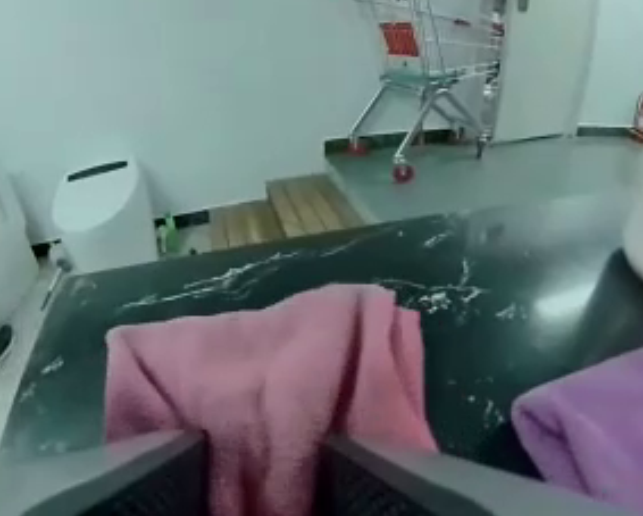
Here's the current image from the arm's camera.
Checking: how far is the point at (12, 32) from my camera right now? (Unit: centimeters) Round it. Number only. 102
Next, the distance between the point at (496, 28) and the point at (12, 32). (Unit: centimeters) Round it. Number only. 245
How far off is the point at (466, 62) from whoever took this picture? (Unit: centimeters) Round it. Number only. 173
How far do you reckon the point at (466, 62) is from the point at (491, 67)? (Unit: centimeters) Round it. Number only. 17
